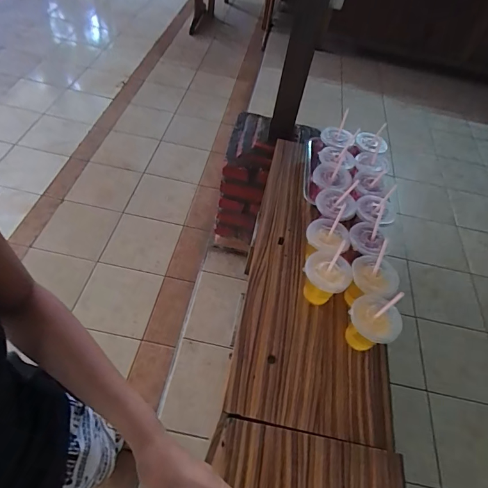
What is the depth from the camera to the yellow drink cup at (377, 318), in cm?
67.1
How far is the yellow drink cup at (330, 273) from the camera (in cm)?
73.2
